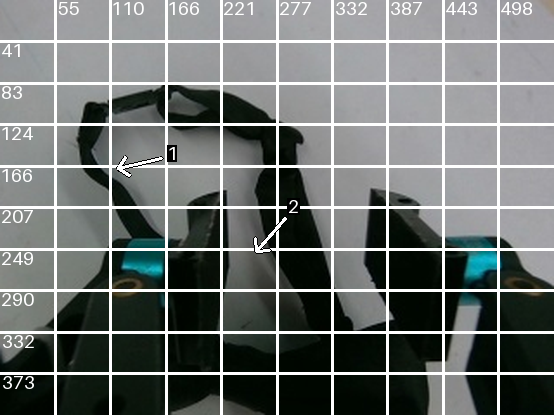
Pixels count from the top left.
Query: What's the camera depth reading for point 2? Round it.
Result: about 13 centimetres
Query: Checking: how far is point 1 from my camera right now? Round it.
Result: about 14 centimetres
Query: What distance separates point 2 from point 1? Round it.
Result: about 6 centimetres
